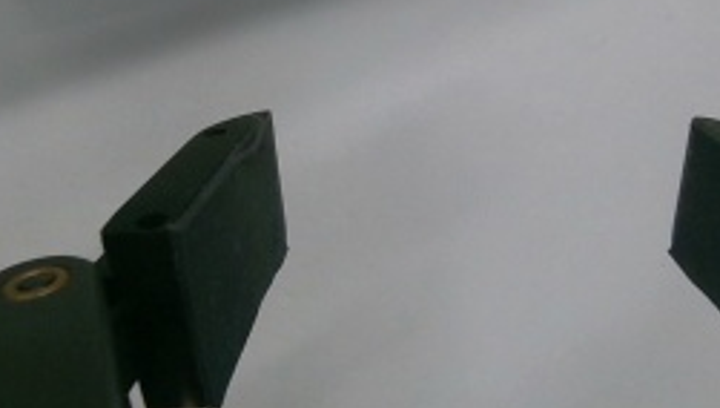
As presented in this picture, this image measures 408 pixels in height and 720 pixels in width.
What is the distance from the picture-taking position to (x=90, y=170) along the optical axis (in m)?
0.184

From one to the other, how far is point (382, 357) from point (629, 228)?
0.096m

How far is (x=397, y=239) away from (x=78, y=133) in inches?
3.79

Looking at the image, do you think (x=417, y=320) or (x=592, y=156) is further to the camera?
(x=592, y=156)

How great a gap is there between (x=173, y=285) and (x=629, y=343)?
0.157m

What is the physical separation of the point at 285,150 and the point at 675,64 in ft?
0.525

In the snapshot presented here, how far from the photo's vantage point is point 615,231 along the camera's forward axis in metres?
0.203

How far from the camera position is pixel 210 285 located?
8.4 centimetres

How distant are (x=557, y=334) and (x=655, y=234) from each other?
5.4 centimetres

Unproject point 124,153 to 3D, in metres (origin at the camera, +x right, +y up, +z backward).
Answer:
(-0.066, 0.015, -0.187)

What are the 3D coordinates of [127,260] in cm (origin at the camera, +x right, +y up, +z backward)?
(-2.7, -0.6, -7.7)

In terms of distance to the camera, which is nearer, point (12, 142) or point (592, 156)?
point (12, 142)

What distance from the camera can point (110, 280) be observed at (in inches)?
3.11

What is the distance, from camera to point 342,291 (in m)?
0.181

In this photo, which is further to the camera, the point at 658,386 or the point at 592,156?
the point at 592,156

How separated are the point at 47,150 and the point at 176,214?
0.411 feet

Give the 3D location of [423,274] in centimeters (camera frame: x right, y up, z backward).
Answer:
(1.9, -2.1, -18.7)

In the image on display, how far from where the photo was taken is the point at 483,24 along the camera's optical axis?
0.745 ft

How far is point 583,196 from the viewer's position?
20.6 centimetres

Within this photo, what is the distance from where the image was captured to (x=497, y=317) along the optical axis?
18.5cm

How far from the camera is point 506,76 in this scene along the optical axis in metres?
0.220
